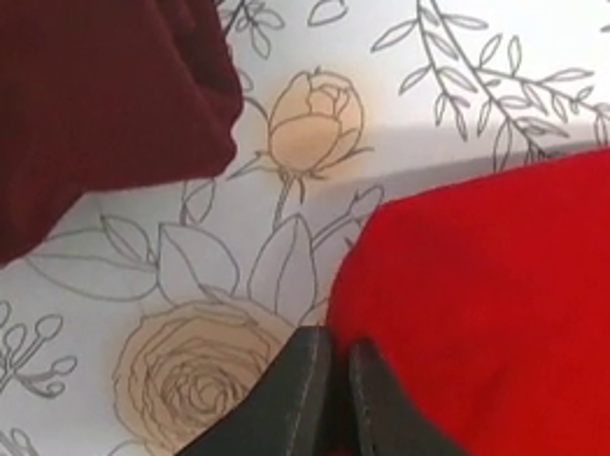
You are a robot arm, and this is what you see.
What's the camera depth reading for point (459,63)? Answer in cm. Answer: 15.7 centimetres
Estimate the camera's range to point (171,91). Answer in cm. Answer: 13.3 centimetres
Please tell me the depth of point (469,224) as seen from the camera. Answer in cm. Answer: 16.1 centimetres
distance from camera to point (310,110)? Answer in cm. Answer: 16.1 centimetres
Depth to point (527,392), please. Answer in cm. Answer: 16.8 centimetres
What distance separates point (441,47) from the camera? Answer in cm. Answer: 15.6 centimetres
